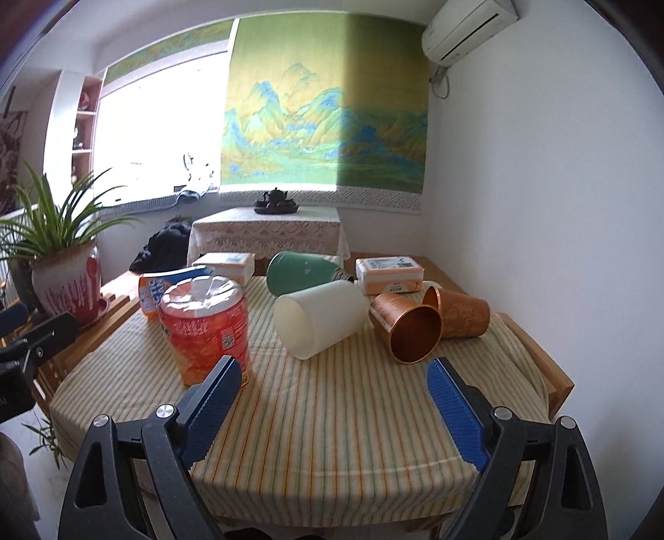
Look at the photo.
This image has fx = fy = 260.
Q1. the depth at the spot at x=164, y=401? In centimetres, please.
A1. Depth: 19.5 cm.

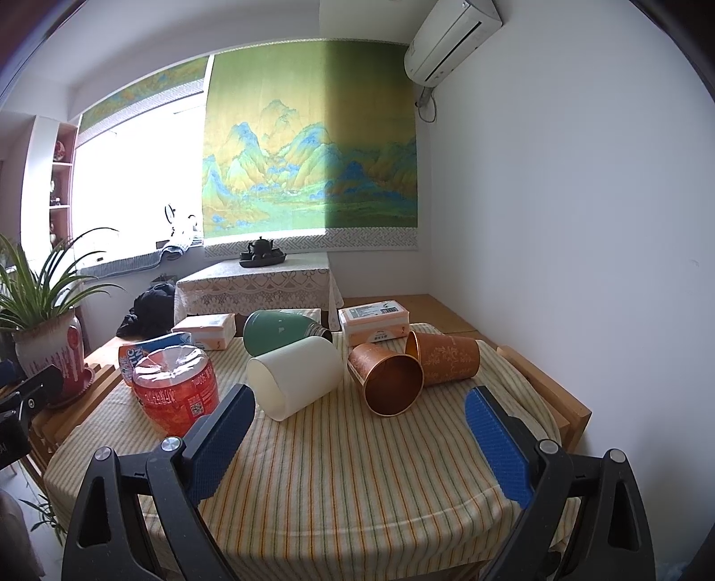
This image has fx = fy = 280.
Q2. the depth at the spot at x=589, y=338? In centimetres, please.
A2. Depth: 62.0 cm.

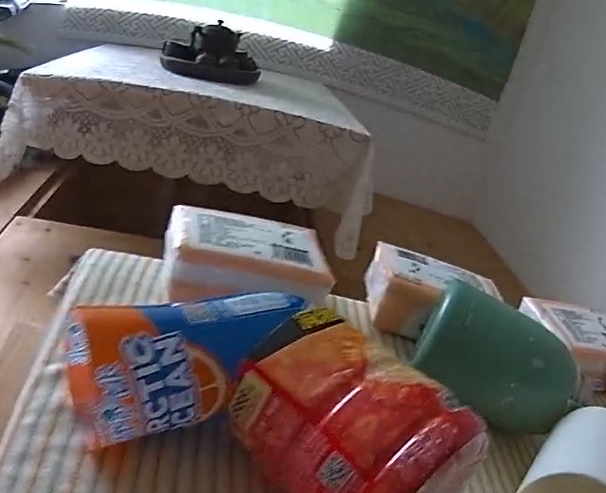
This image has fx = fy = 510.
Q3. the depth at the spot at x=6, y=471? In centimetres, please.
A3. Depth: 18.4 cm.

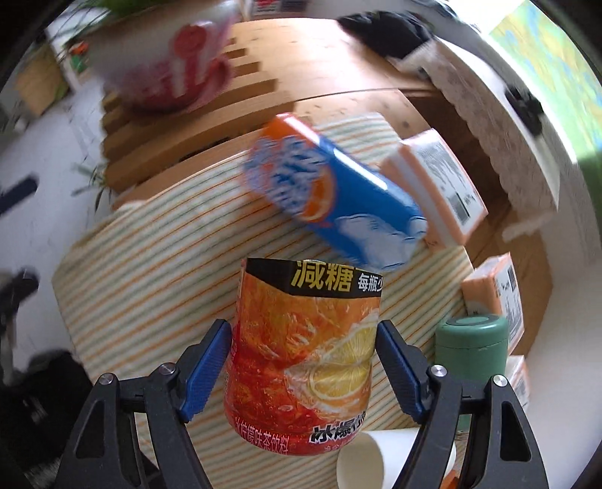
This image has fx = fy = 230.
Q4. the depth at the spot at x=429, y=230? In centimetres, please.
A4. Depth: 20.1 cm.

